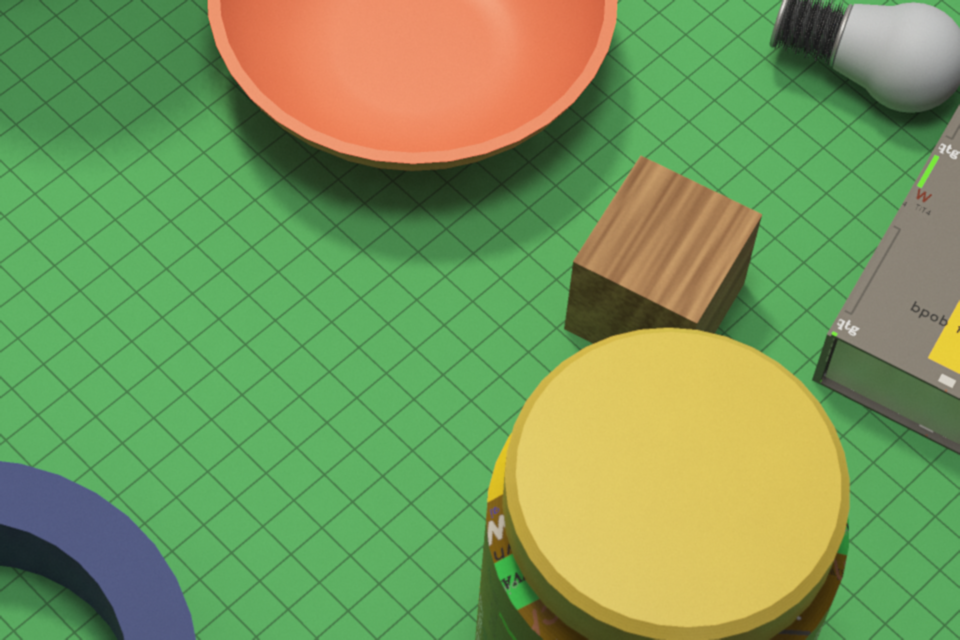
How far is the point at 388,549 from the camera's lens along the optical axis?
0.56 m

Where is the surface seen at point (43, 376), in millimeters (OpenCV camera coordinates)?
(-103, 13, 576)

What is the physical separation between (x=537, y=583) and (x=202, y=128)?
19.9 cm

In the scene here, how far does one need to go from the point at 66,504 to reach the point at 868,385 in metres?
0.19

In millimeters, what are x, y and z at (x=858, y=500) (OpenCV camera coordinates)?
(88, 42, 567)

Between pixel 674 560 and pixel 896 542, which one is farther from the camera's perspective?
pixel 896 542

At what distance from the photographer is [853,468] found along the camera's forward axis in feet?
1.87

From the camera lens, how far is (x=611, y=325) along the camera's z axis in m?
0.57

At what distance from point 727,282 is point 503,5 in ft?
0.35

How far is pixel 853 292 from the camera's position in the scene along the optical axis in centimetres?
56.8

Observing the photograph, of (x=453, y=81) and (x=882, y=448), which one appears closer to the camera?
(x=882, y=448)

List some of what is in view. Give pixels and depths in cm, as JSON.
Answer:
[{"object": "jar", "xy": [665, 499], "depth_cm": 45.7}]

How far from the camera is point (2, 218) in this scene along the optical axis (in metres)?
0.60

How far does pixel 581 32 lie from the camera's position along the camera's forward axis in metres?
0.61

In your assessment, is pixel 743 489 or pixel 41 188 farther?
pixel 41 188

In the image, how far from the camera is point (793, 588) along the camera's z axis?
44.9 centimetres

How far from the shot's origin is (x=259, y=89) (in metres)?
0.59

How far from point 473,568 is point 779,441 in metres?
0.11
